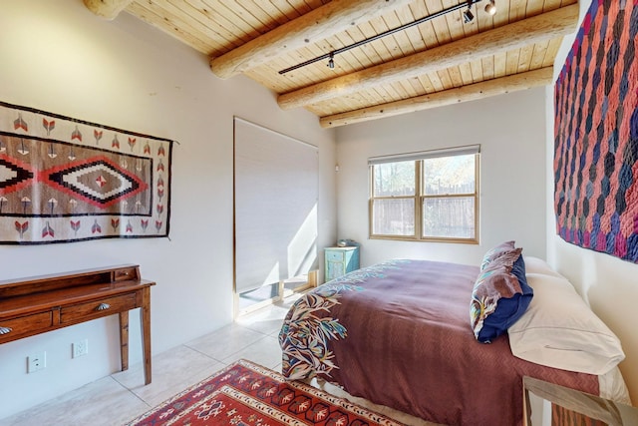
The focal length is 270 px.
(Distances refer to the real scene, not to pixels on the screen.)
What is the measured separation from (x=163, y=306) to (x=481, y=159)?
4173 mm

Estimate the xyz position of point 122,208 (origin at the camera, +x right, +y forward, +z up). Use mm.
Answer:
(-1579, 2191, 40)

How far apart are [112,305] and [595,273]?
2.96 m

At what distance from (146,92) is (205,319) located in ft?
7.34

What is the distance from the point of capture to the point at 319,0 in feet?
7.00

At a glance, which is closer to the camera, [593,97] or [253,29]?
[593,97]

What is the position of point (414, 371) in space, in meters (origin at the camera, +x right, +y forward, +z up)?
(0.50, 1.44, -0.83)

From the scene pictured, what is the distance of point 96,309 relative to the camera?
176 centimetres

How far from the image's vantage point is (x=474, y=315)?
1432mm

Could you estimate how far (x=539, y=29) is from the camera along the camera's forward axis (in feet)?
7.23

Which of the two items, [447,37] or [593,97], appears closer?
[593,97]

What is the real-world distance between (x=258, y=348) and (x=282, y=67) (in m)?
2.99

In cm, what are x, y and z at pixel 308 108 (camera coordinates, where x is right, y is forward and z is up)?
(-16, 427, 164)

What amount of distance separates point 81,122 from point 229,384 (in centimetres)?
220

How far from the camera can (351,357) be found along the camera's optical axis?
1.65 m

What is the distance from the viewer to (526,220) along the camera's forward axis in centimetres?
349

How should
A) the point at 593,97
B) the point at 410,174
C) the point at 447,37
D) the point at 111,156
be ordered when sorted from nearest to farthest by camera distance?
1. the point at 593,97
2. the point at 111,156
3. the point at 447,37
4. the point at 410,174

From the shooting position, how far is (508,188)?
3.60m

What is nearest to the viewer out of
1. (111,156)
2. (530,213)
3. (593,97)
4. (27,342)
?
(593,97)

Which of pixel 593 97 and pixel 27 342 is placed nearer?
pixel 593 97

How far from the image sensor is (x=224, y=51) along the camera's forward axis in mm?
2814

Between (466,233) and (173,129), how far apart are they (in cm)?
386

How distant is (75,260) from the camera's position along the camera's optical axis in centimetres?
197
